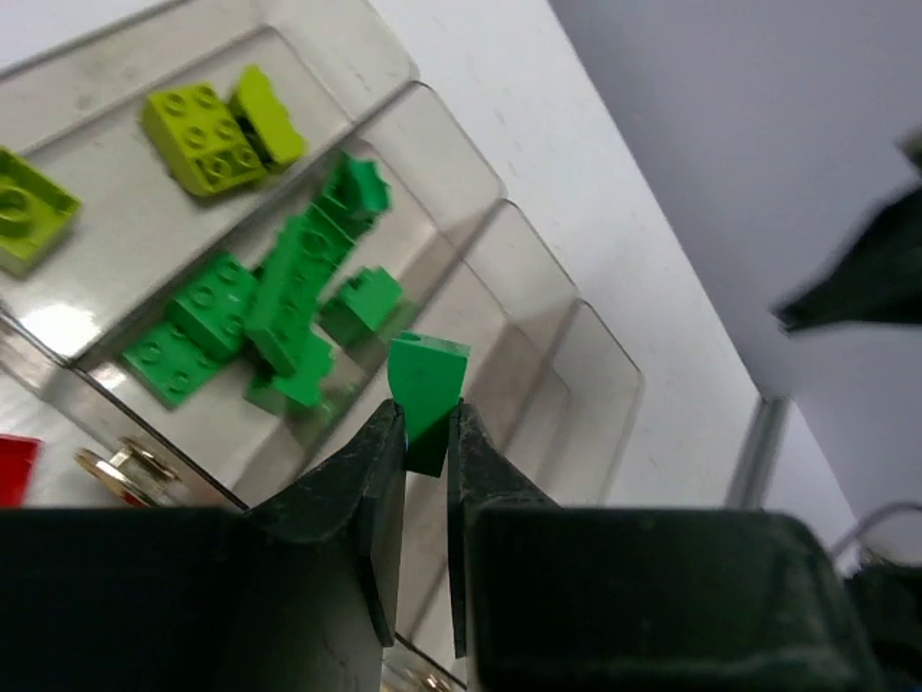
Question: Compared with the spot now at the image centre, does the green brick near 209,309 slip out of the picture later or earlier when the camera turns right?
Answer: earlier

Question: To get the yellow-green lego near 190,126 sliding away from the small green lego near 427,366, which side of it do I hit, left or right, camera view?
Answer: right

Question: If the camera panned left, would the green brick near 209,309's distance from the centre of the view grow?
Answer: no

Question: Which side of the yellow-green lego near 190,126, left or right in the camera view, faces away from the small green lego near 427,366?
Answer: left

